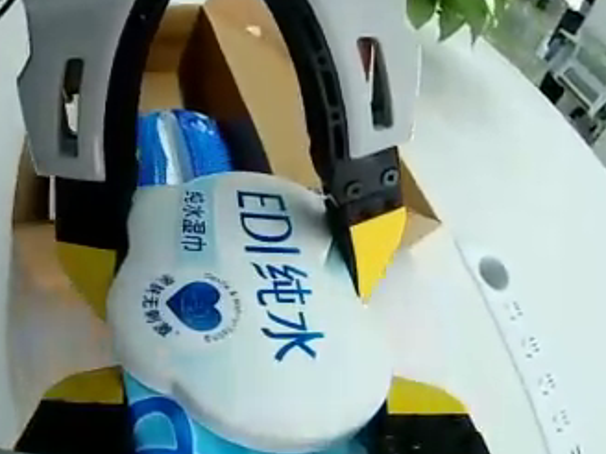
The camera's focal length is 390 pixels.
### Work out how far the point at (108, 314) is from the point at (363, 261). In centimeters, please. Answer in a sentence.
Measured point to point, the point at (108, 314) and the point at (363, 261) are 8.1 centimeters apart.

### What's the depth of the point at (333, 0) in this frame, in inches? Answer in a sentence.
The point at (333, 0) has a depth from the camera of 3.3 inches.

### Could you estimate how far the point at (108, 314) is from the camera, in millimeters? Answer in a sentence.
The distance from the camera to the point at (108, 314) is 93 millimeters.

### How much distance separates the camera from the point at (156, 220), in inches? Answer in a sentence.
The point at (156, 220) sits 4.5 inches from the camera.

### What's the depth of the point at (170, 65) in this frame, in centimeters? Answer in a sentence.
From the lens, the point at (170, 65) is about 41.0 centimeters away.

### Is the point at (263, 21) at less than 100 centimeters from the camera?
yep

